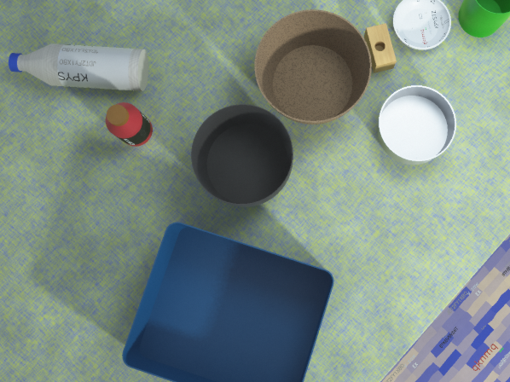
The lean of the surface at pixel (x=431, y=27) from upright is 90 deg.
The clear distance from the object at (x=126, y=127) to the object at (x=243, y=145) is 9.0 cm.
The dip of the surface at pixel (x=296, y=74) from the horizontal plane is 0 deg.
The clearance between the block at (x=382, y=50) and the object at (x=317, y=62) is 2.5 cm.
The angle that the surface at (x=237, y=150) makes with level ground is 0 deg.
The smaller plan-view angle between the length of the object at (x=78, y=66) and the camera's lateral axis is 4 deg.
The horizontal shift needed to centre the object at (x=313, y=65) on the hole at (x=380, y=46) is 12.0 cm.
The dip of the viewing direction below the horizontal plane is 82 deg.
